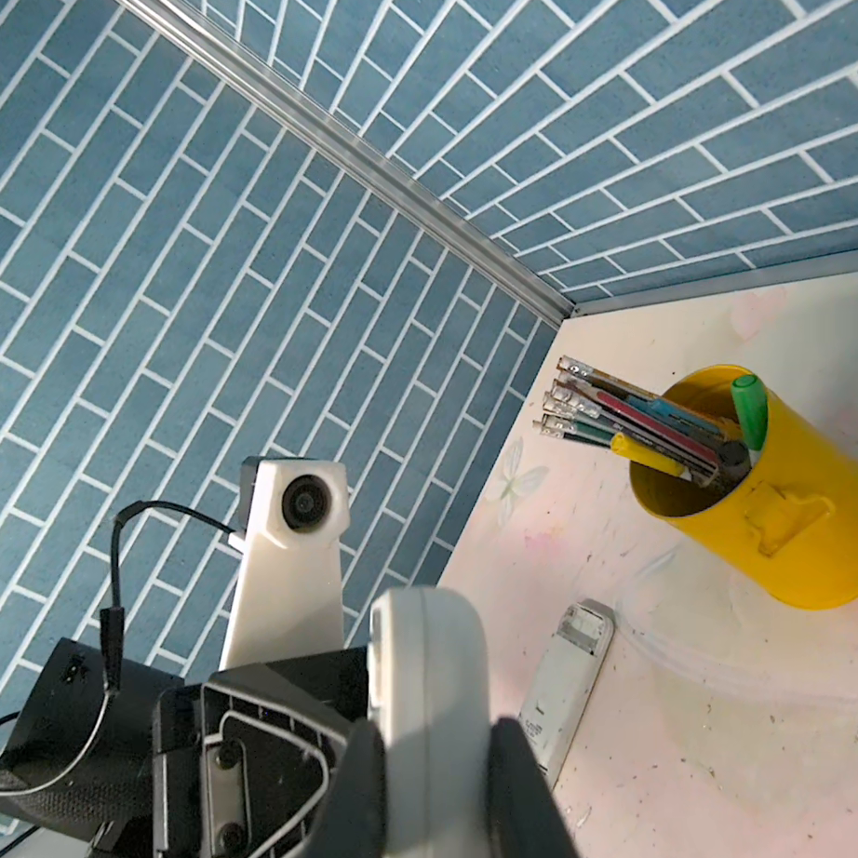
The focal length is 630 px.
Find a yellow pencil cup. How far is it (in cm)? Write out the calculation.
Pixel: (802, 526)
Endpoints: (724, 558), (823, 437)
Size in the image = sqrt((823 - 724)^2 + (558 - 437)^2) = 156 px
Physical size ≈ 8.1 cm
Depth = focal length * physical size / size in the image = 630 * 8.1 / 156 = 32.7 cm
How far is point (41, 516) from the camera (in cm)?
68.2
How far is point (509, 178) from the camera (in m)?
0.684
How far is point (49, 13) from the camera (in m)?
0.677
